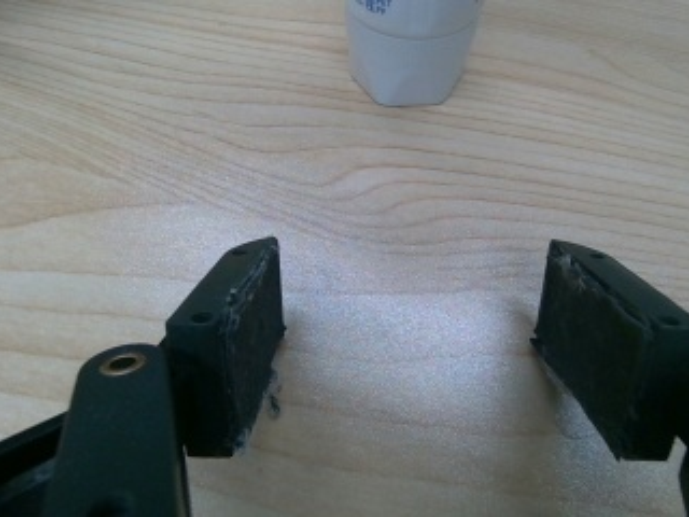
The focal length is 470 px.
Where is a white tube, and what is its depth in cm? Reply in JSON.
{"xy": [410, 35], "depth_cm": 11.9}
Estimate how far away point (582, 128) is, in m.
0.138
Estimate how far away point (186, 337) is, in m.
0.065
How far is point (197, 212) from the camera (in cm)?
12.3
